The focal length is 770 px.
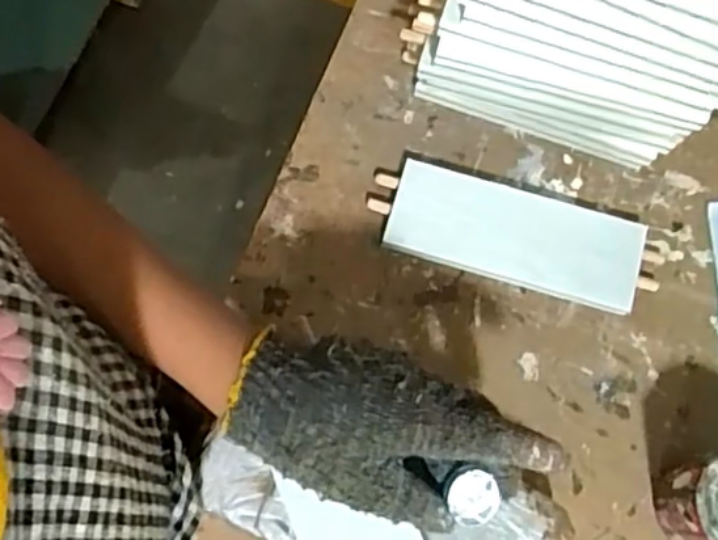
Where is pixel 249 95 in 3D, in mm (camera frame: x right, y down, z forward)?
(-210, -336, 1473)

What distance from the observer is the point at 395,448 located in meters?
0.38

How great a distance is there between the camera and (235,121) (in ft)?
4.80

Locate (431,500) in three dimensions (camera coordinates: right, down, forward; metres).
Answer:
(0.038, 0.120, 0.401)

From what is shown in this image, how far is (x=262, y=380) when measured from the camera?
15.14 inches

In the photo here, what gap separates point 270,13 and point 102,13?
0.33 m

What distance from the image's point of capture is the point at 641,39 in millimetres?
432

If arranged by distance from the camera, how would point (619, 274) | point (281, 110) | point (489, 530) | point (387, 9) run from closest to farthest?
point (489, 530) < point (619, 274) < point (387, 9) < point (281, 110)

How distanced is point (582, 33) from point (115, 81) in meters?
1.23

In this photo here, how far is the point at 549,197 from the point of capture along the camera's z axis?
1.785ft

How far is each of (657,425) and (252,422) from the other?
0.957 feet

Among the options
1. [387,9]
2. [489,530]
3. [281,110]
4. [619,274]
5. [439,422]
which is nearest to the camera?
[439,422]

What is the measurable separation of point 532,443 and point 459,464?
0.05 m

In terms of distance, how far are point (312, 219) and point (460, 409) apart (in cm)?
21.6

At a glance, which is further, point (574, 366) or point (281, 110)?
point (281, 110)

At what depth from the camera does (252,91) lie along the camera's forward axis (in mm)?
1473

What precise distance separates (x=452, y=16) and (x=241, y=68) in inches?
42.34

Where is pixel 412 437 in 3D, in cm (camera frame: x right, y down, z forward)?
(2.6, 8.1, 37.1)

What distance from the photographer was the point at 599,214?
538mm

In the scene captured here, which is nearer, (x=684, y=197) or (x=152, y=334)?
(x=152, y=334)

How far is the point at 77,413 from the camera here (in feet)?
0.90

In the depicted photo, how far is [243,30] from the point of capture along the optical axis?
1504 millimetres

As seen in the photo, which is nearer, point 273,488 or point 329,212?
point 273,488
